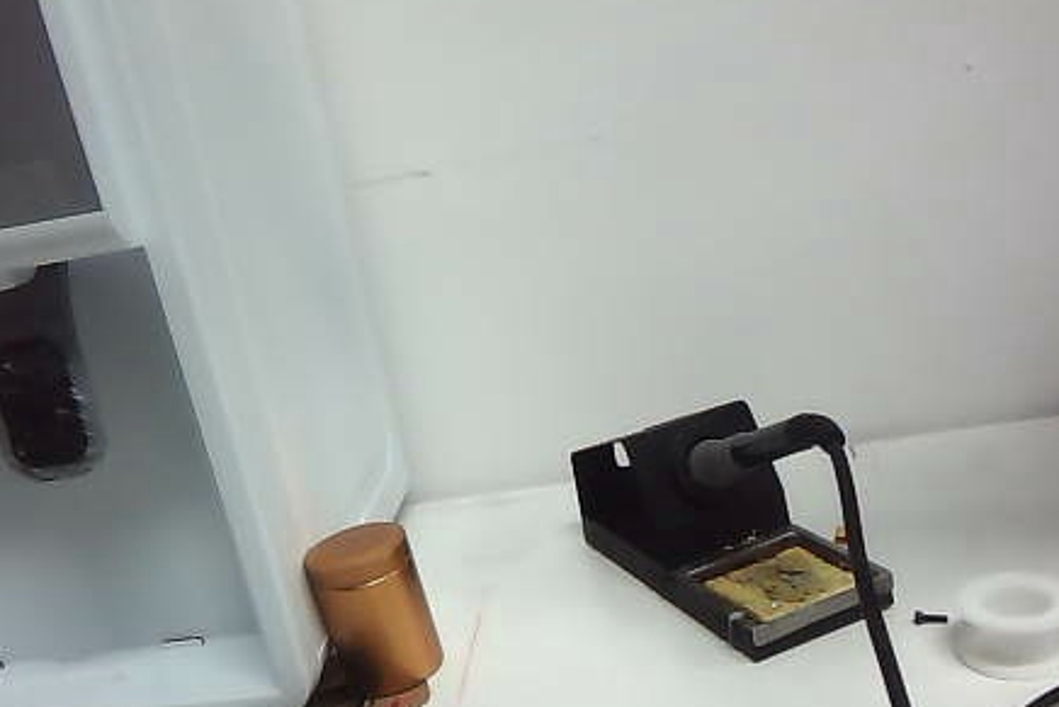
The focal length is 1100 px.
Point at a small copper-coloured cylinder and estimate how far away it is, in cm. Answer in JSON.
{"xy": [363, 574], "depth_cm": 47.6}
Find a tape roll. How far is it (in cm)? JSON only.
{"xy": [1016, 613], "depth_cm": 45.1}
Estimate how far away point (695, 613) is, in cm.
50.1
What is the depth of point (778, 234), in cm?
62.5
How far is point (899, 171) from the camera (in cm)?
60.7
